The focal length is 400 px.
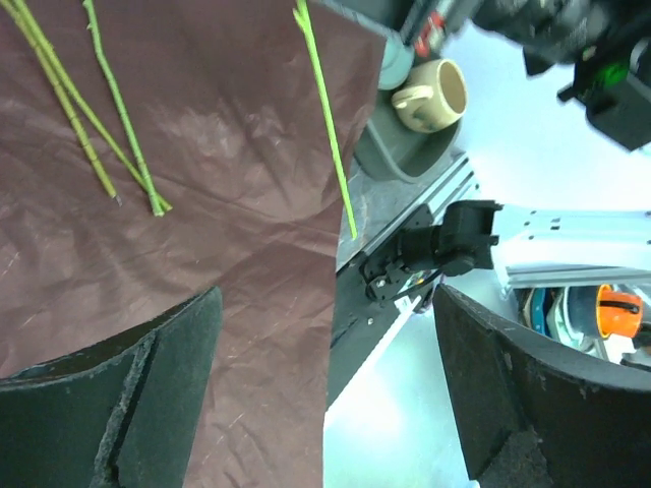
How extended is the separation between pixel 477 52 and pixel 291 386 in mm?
616

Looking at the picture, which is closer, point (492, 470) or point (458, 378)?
point (492, 470)

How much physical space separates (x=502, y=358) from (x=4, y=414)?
0.090 meters

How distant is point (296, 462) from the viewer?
1.237 ft

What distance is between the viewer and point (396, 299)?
0.557 meters

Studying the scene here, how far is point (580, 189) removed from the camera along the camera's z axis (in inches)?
27.80

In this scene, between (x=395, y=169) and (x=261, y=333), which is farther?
(x=395, y=169)

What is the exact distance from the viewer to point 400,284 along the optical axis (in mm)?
573

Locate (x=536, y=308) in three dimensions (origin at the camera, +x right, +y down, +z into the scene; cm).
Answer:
(43.0, 13.2, 83.0)

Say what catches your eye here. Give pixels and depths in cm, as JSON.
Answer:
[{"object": "beige mug", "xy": [439, 94], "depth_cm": 55.7}]

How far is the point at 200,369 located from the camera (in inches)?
4.98

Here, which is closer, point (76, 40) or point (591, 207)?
point (76, 40)

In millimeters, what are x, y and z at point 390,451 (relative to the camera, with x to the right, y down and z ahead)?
(78, 277, 530)

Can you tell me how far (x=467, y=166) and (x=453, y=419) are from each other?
46.9 cm

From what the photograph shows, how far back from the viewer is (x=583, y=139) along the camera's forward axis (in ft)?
2.161

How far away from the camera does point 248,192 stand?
415 millimetres

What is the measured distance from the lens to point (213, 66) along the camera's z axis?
0.399m

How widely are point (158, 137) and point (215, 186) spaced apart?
6.7 cm
